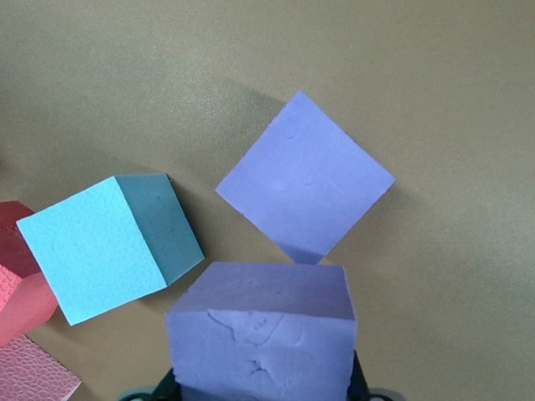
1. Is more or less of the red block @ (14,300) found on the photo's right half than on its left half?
less
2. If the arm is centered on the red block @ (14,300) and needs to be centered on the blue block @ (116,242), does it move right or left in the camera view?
right
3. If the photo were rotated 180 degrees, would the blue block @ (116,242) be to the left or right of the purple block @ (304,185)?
right
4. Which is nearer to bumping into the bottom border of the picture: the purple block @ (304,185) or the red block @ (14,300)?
the red block
